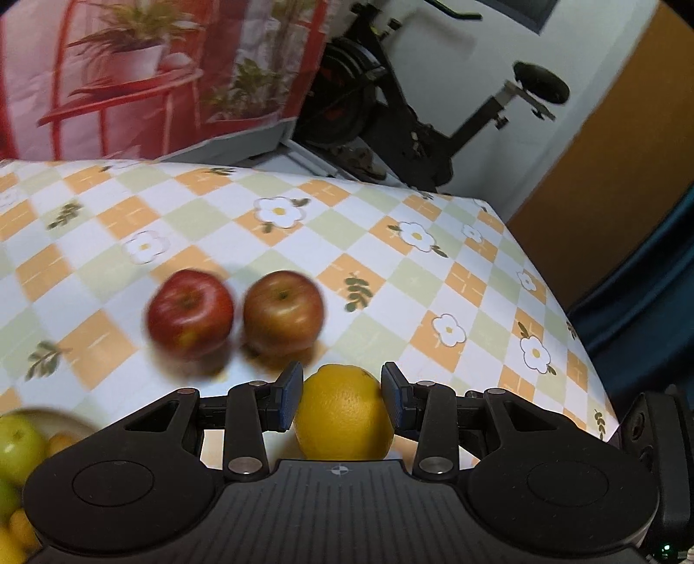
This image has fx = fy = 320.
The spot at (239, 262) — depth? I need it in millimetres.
297

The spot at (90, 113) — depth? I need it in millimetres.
475

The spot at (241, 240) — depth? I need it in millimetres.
313

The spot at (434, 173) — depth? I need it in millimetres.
1108

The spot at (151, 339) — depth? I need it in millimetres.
187

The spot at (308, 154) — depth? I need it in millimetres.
1261

